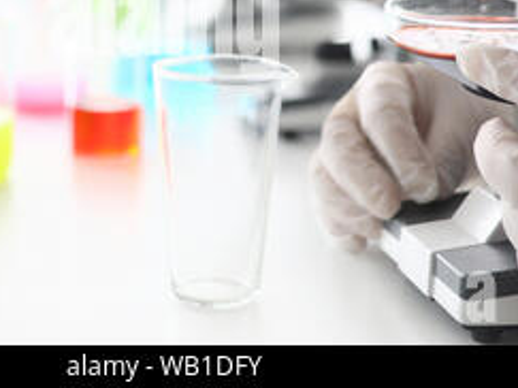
closer to camera (the spot at pixel (50, 62) vs the petri dish): the petri dish
the clear plastic beaker at (218, 171) z-depth: 66 centimetres
depth reading for the spot at pixel (344, 139): 72 centimetres
